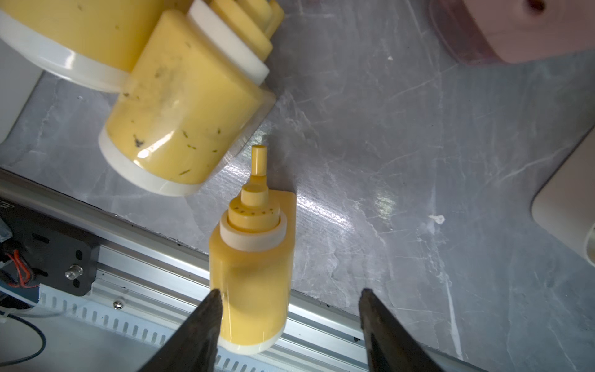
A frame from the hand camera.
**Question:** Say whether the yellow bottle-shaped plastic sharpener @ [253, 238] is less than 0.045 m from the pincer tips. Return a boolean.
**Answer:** True

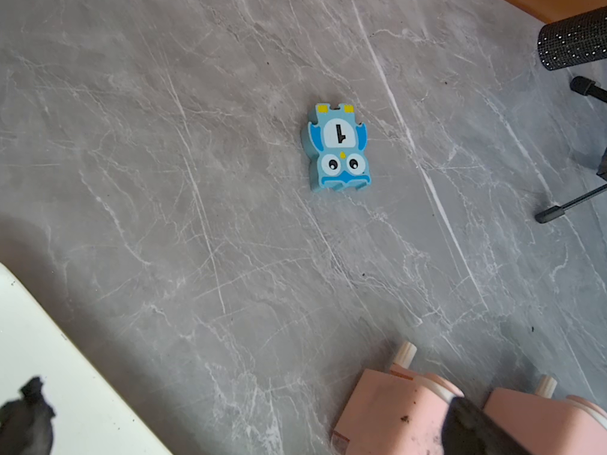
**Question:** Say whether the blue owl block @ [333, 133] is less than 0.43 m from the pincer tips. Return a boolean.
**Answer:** True

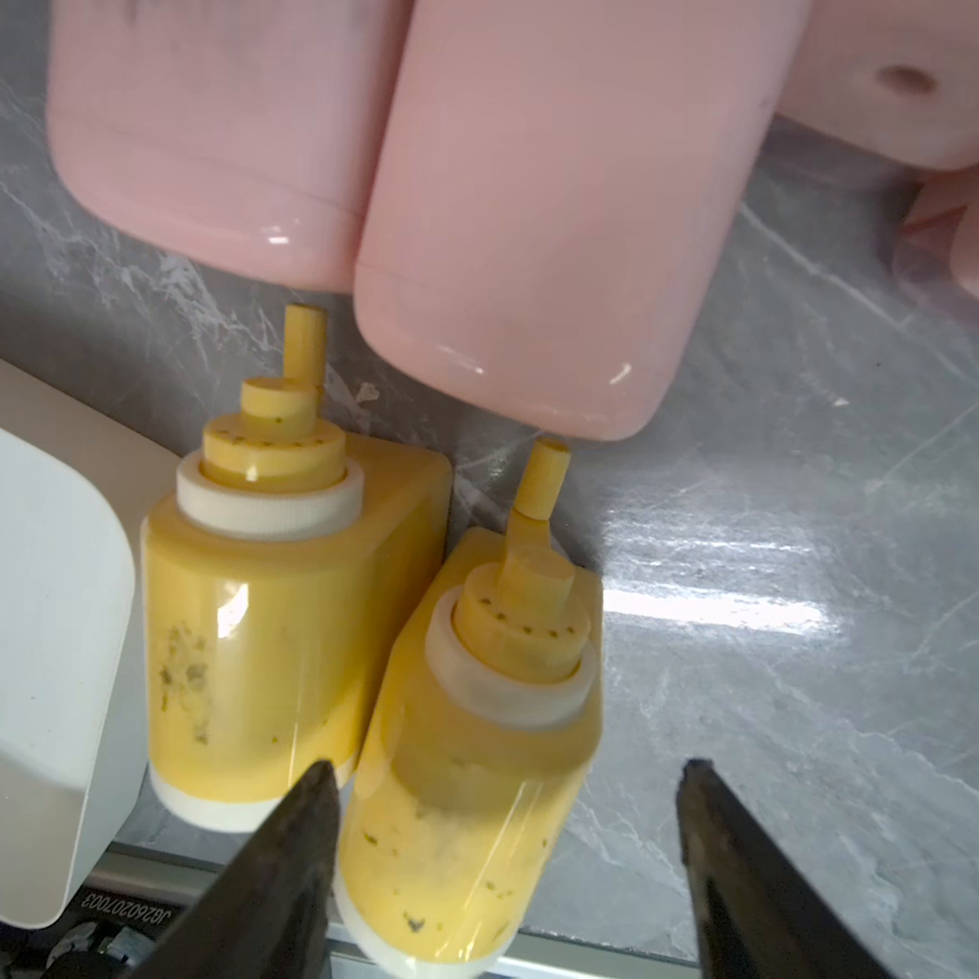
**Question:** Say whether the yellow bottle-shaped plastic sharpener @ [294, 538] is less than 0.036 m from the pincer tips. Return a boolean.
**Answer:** False

